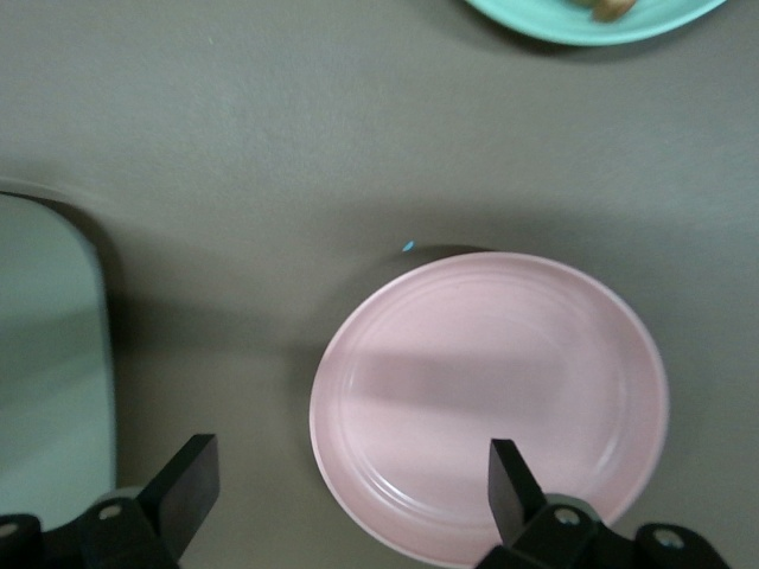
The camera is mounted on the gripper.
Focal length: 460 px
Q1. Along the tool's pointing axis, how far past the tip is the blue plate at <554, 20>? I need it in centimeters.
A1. About 7.3 cm, forward only.

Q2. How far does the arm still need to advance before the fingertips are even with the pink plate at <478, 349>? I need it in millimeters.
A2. Roughly 108 mm ahead of the tips.

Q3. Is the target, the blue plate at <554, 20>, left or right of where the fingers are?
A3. Right, judging by the image.

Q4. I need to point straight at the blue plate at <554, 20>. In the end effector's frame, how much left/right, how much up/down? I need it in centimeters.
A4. Go 9.3 cm right and 18.7 cm up.

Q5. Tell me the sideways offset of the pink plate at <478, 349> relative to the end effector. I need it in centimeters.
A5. About 6.6 cm right.

